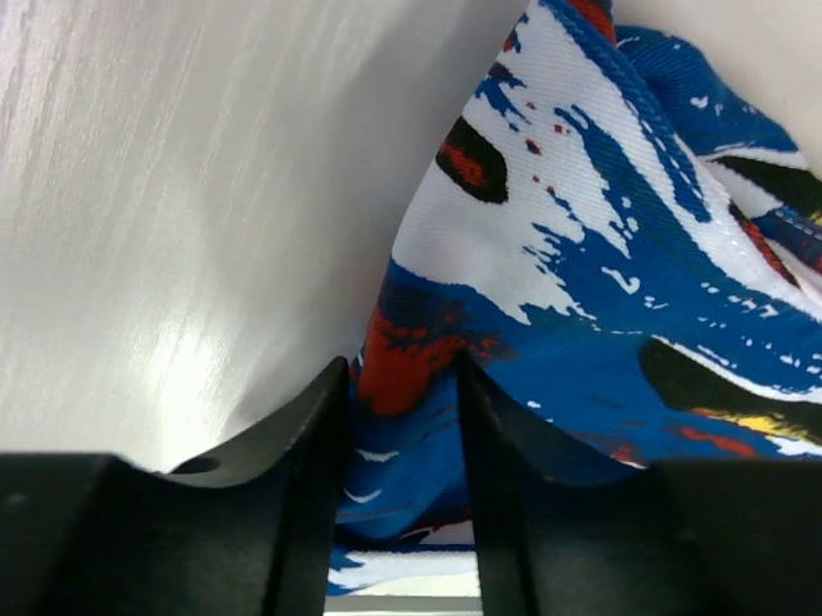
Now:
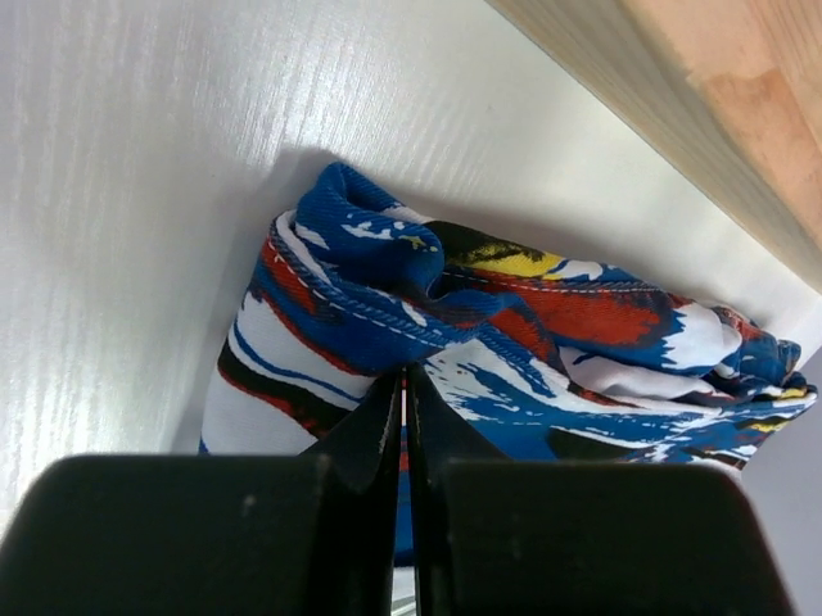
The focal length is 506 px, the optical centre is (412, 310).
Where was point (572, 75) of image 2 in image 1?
out of view
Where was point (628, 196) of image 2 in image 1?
out of view
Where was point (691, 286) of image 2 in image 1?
out of view
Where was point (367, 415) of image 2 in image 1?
on the gripper
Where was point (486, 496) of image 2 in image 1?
on the gripper
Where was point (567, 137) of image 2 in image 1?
out of view
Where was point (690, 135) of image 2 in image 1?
out of view
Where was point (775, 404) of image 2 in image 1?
out of view
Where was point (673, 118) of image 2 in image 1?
out of view
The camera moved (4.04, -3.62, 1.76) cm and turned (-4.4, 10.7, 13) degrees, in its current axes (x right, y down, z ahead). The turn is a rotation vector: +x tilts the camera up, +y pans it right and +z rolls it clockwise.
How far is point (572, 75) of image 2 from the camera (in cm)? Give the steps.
Match in image 1: out of view, so can't triangulate
Depth by eye: about 15.0 cm
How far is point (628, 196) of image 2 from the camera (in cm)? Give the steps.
Match in image 1: out of view, so can't triangulate
Depth by eye: about 20.6 cm
